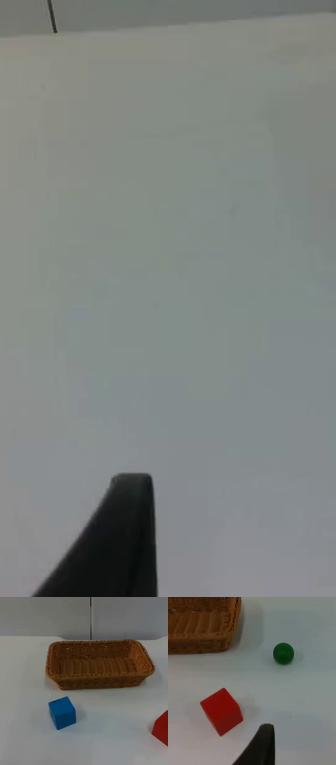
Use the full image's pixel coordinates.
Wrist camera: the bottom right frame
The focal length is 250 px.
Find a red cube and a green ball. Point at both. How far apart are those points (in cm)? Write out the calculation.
Red cube: pixel (221, 710), depth: about 40.4 cm
Green ball: pixel (283, 653), depth: about 50.3 cm
Offset in the image plane: about 14.1 cm
Depth offset = 50.3 - 40.4 = 9.9 cm
Straight-line distance = sqrt(offset in the image plane^2 + depth offset^2) = sqrt(14.1^2 + 9.9^2) = 17.2 cm
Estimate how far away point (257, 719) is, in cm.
44.7
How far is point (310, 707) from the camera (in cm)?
46.1
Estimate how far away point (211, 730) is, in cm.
43.5
